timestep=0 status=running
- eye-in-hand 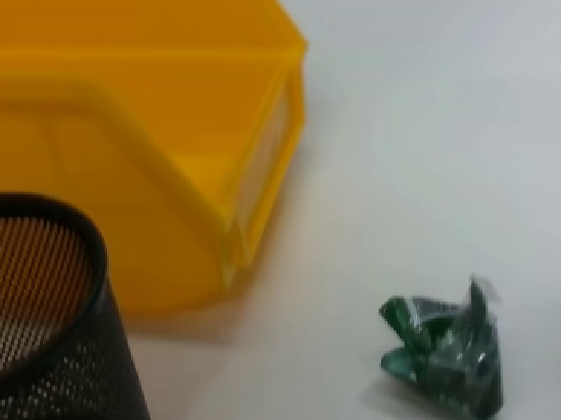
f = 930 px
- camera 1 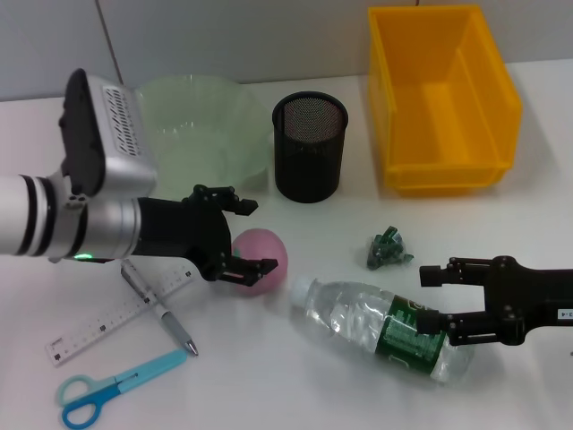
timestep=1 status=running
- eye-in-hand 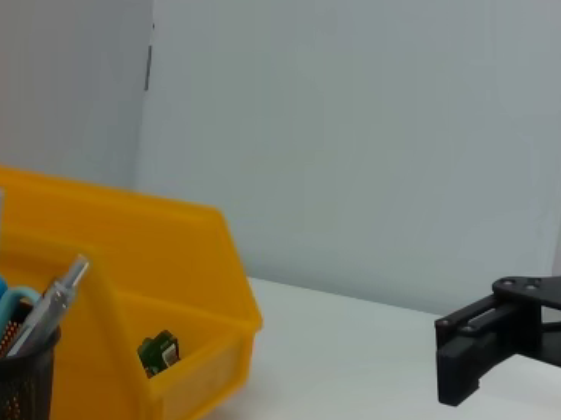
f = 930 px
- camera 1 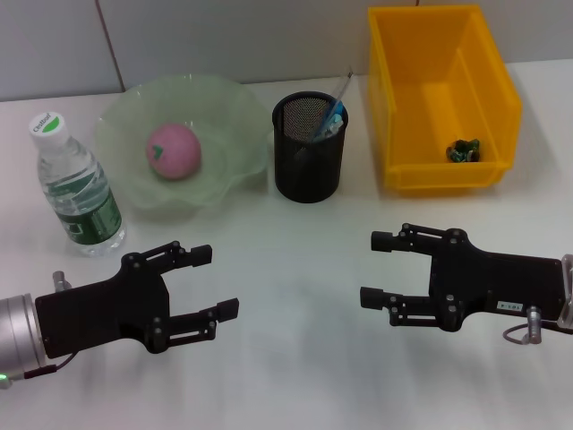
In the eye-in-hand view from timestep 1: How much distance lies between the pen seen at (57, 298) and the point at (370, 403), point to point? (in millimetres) 316 millimetres
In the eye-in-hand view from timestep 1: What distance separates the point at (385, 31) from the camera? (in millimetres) 828 millimetres
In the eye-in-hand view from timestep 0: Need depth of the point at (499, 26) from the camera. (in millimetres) 549 millimetres
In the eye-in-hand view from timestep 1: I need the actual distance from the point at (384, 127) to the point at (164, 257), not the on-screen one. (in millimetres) 357 millimetres
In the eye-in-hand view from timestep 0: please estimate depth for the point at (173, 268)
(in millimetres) 345 millimetres
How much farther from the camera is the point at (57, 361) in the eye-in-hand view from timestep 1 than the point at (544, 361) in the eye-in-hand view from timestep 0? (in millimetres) 89 millimetres
